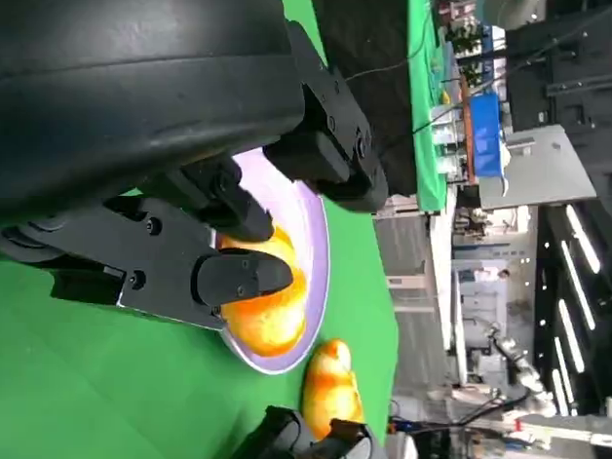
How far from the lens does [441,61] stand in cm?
132.4

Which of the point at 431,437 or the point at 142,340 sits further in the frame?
the point at 431,437

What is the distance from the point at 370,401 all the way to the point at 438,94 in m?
0.956

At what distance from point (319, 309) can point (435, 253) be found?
102.2 centimetres

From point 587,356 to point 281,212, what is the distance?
5.235 metres

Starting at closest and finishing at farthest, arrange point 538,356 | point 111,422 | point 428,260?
point 111,422, point 428,260, point 538,356

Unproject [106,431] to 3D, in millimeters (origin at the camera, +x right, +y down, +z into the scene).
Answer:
(-95, 96, 181)

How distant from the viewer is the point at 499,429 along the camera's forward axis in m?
2.425

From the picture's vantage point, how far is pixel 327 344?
0.420 m

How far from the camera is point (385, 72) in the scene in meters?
0.956

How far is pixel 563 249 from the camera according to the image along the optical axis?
4.375 m

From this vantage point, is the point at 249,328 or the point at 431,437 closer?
the point at 249,328

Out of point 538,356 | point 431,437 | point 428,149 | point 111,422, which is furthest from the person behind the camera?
point 538,356

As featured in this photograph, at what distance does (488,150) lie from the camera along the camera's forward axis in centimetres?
111.4

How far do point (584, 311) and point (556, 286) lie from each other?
37.9cm

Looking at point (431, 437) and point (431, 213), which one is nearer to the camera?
point (431, 213)

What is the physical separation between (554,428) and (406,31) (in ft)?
8.225

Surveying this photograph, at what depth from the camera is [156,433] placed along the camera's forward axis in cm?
20.9

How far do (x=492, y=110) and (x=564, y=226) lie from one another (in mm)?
4144

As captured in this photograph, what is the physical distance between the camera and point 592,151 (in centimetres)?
205.7

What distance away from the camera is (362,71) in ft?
3.187

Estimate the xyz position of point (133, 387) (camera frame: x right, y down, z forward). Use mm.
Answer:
(-89, 82, 198)

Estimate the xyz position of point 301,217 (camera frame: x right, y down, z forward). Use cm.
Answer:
(-0.4, -1.2, 40.2)
